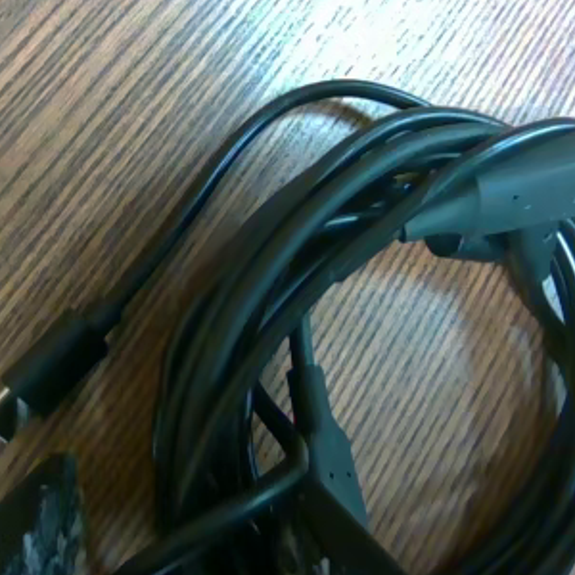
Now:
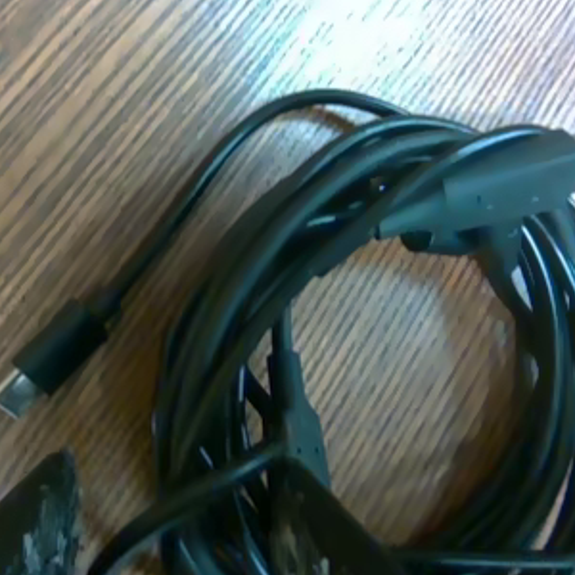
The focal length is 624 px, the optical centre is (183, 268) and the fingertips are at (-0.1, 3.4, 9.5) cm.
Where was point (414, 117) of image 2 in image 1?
[441, 109]
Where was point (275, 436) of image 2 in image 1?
[295, 459]
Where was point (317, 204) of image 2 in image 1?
[337, 203]
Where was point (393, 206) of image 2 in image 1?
[421, 205]
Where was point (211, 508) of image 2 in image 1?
[218, 544]
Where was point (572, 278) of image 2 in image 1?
out of view
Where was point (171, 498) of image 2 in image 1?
[177, 534]
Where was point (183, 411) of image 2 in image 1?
[187, 432]
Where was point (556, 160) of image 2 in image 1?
out of view
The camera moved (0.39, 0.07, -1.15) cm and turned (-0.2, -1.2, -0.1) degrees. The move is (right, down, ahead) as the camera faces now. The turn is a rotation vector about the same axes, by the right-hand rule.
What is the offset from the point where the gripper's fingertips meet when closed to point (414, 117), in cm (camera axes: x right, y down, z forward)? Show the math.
In image 1: (441, 109)
Lens distortion: small
Corrected for the turn = (441, 109) rotated by (0.2, 1.2, 0.1) degrees = (457, 106)
Disparity in x = 457 - 414 = 43 px
Pixels from centre = 457 - 183 = 274 px
Depth = (focal length · move right - pixels from centre · move ahead) / disparity = (624 · 0.39 - 274 · (-1.15)) / 43 = (243.36 - (-315.1)) / 43 = 558.46 / 43 = 13.0 cm
Right of the camera = (x - centre x) · depth / focal length = (414 - 183) · 13.0 / 624 = 4.8 cm
Down from the camera = (y - centre y) · depth / focal length = (117 - 268) · 13.0 / 624 = -3.1 cm
Offset = (right, down, depth) - fingertips = (4.8, -3.1, 13.0) - (-0.1, 3.4, 9.5) = (4.9, -6.5, 3.5) cm
If I closed now, would that point be between the fingertips? no
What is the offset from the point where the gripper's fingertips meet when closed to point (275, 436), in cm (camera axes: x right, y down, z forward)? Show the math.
In image 1: (295, 459)
Lens distortion: small
Corrected for the turn = (295, 459) rotated by (0.2, 1.2, 0.1) degrees = (308, 458)
Disparity in x = 308 - 275 = 33 px
Pixels from centre = 308 - 183 = 125 px
Depth = (focal length · move right - pixels from centre · move ahead) / disparity = (624 · 0.39 - 125 · (-1.15)) / 33 = (243.36 - (-143.75)) / 33 = 387.11 / 33 = 11.7 cm
Right of the camera = (x - centre x) · depth / focal length = (275 - 183) · 11.7 / 624 = 1.7 cm
Down from the camera = (y - centre y) · depth / focal length = (436 - 268) · 11.7 / 624 = 3.1 cm
Offset = (right, down, depth) - fingertips = (1.7, 3.1, 11.7) - (-0.1, 3.4, 9.5) = (1.8, -0.3, 2.2) cm
If I closed now, would that point be between the fingertips? no
